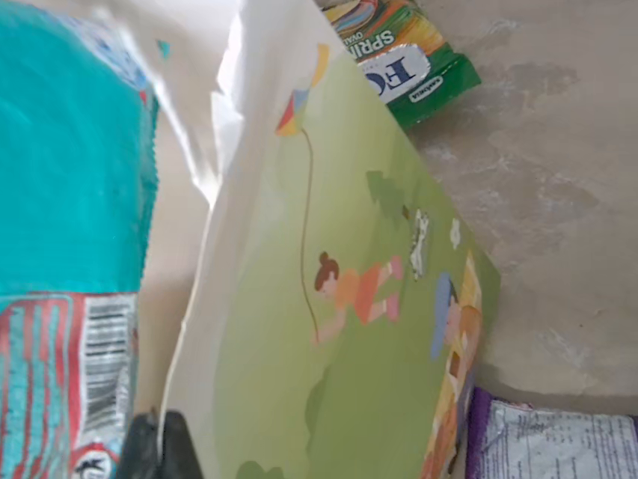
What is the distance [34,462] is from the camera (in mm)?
109

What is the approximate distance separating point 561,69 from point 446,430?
236 mm

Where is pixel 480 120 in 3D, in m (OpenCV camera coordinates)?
(0.103, -0.079, 0.388)

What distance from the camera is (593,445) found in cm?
28.5

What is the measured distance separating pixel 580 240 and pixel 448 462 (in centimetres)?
13.9

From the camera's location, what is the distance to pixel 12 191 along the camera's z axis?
0.097 metres

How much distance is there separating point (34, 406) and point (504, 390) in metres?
0.268

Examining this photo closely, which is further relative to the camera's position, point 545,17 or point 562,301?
point 545,17

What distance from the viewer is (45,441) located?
0.109 metres

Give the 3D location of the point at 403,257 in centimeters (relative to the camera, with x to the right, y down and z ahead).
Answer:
(2.7, 0.5, 20.0)

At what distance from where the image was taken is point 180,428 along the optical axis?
3.49 inches

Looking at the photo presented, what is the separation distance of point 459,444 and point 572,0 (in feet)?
0.941

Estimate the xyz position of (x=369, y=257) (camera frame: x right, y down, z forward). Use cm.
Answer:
(1.3, 0.4, 17.4)

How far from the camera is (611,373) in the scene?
31.5 cm

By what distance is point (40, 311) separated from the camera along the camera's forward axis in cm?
10.4

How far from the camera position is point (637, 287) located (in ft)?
1.069

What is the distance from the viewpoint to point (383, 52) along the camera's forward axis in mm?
392

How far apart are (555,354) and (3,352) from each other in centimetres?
29.1

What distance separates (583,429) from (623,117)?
0.174 meters

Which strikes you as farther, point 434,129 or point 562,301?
point 434,129
